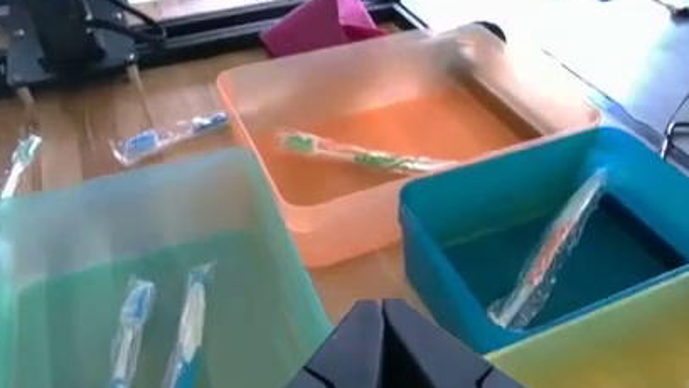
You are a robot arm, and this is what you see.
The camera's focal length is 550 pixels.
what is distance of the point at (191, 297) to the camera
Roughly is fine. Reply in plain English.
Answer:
It's roughly 352 millimeters from the lens.
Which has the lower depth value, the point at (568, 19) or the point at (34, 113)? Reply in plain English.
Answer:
The point at (34, 113) is the nearer one.
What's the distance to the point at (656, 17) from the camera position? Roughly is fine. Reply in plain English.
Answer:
Looks like 2621 millimeters.
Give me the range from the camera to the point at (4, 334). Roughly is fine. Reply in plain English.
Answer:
Somewhere near 329 millimeters.
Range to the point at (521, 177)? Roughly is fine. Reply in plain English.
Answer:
It's about 391 millimeters away.
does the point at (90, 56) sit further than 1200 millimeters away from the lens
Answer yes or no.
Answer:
No
